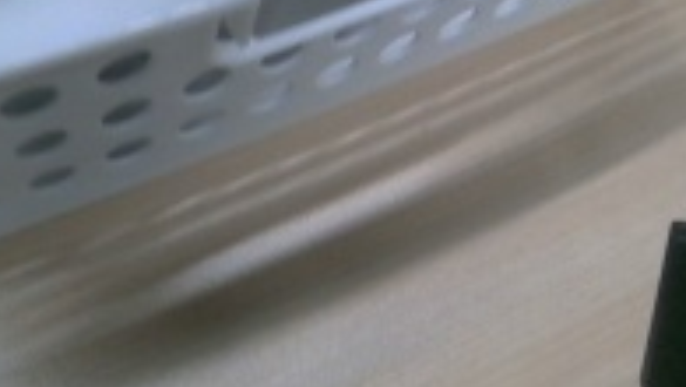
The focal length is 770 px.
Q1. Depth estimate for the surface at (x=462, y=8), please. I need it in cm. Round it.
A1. 16

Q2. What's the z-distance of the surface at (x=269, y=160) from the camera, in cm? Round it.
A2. 17

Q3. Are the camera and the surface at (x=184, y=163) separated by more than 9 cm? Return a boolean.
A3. true

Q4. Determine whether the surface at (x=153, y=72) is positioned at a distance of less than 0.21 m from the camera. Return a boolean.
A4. true

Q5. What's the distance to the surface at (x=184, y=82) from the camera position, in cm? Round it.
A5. 12

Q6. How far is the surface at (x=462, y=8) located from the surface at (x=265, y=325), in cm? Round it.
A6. 8

